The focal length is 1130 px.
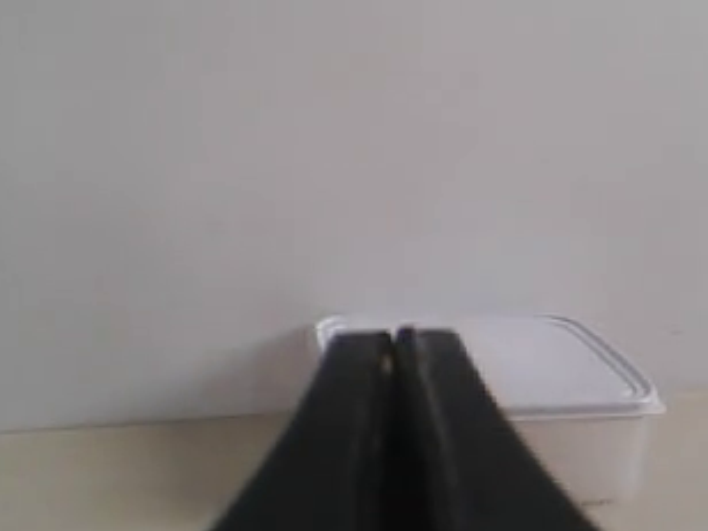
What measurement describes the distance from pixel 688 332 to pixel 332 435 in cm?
73.0

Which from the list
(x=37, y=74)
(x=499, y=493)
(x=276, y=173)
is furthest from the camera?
(x=276, y=173)

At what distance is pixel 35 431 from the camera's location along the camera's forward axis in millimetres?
680

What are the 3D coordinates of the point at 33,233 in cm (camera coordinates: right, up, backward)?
(-17.6, 1.8, -63.2)

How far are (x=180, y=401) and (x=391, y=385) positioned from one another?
0.608 metres

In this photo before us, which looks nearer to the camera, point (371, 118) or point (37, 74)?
point (37, 74)

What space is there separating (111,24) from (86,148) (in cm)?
7.0

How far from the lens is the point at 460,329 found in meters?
0.713

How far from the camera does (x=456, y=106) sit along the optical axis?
672 mm

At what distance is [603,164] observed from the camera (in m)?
0.716

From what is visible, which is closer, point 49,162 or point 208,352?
point 49,162

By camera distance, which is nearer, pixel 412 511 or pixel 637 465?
pixel 412 511

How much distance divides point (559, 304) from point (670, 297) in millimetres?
82

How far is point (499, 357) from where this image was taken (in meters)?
0.677

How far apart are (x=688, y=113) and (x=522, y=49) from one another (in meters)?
0.128

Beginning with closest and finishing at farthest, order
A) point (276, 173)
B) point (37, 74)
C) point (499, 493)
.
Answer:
point (499, 493), point (37, 74), point (276, 173)

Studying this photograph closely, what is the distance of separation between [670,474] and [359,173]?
0.255 metres

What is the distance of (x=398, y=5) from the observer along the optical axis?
638mm

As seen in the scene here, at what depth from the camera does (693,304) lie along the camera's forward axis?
0.777 metres

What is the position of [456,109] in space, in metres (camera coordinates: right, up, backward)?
(0.062, 0.093, -0.673)

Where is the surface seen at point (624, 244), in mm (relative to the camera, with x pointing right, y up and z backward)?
(177, 14, -743)

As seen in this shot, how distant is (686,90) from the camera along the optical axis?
0.711m

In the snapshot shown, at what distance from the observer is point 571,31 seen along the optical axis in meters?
0.673
